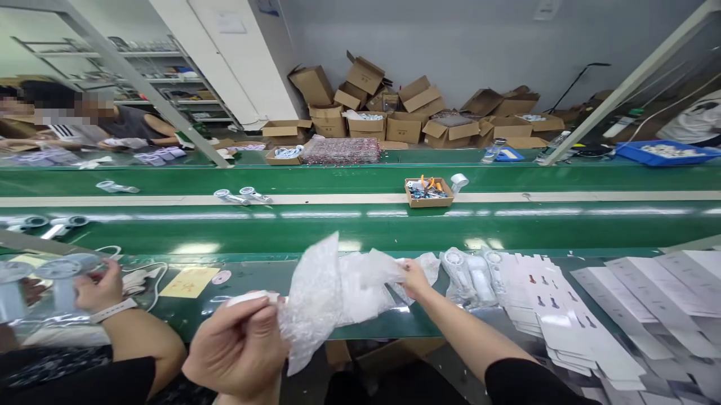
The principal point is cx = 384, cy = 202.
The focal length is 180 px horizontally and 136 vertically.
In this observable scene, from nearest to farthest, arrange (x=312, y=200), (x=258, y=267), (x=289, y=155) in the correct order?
(x=258, y=267) → (x=312, y=200) → (x=289, y=155)

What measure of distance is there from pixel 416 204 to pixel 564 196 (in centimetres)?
82.8

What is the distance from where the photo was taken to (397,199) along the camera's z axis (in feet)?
2.780

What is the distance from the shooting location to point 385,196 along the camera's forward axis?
2.846ft

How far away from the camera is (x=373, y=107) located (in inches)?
121.15

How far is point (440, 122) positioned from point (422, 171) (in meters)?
2.122

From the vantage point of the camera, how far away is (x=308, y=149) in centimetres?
110.0

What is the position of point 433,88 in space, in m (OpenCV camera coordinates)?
(0.784, -2.411, 2.821)

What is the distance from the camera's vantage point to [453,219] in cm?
78.9

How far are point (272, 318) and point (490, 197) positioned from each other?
102.1 cm

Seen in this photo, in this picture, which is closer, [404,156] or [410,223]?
[410,223]

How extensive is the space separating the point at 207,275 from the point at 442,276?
78.0 centimetres

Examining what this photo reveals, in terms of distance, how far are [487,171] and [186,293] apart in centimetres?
163.6

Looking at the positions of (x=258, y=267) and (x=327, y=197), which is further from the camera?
(x=327, y=197)

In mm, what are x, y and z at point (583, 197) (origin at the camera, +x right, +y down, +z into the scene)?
(1056, -31, 934)

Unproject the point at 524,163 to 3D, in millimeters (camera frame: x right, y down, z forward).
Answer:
(943, -346, 1189)

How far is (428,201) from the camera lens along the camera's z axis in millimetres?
775

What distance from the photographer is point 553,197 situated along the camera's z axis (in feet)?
3.011

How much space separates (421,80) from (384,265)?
11.705ft

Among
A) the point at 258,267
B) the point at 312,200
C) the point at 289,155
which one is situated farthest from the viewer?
the point at 289,155

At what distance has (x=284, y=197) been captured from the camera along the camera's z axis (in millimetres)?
844

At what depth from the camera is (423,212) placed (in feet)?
2.835

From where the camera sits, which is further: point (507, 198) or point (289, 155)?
point (289, 155)
